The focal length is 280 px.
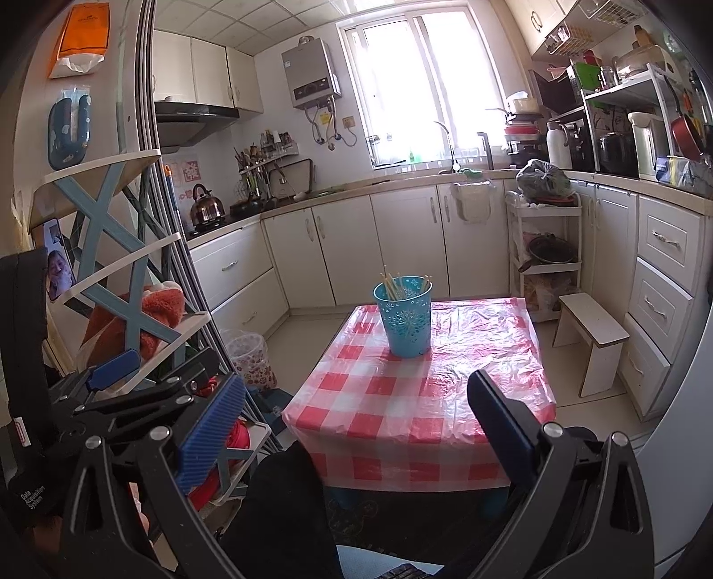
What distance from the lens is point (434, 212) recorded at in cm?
138.7

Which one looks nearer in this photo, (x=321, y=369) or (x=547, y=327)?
(x=321, y=369)

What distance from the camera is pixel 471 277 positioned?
148.2 cm

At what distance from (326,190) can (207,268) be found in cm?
110.9

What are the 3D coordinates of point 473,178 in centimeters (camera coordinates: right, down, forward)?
(60.5, -61.7, 122.9)

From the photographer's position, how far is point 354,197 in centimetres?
147.9

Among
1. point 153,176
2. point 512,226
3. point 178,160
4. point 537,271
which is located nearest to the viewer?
point 153,176

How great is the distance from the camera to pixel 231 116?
1402 mm

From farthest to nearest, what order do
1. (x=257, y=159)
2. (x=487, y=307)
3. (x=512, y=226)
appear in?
(x=257, y=159) → (x=512, y=226) → (x=487, y=307)

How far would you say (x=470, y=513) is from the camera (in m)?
0.537

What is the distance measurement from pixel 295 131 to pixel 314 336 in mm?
1592

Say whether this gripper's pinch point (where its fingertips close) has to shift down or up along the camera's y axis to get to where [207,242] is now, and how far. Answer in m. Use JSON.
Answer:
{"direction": "up", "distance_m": 0.329}

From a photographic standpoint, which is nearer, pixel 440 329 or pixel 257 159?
pixel 440 329

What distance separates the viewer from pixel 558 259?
107.5cm

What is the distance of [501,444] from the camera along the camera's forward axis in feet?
0.274

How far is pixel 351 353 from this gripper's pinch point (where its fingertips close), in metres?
0.564

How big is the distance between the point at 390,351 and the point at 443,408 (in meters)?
0.230

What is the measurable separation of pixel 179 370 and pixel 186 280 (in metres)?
0.626

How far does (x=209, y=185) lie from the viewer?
1.847 m

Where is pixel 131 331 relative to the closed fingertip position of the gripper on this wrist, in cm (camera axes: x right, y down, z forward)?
(-34.4, 1.4, 18.1)

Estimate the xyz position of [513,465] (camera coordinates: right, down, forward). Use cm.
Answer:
(5.6, 6.0, 7.3)

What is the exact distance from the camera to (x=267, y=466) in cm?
45.3

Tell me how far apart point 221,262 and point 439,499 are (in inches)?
57.49

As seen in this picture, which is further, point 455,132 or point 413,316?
point 455,132

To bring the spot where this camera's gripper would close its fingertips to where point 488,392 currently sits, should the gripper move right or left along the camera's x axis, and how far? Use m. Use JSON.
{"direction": "right", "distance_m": 0.053}

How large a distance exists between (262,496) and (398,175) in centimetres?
196.8

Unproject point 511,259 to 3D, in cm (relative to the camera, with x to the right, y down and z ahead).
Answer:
(86.6, -21.7, 134.8)
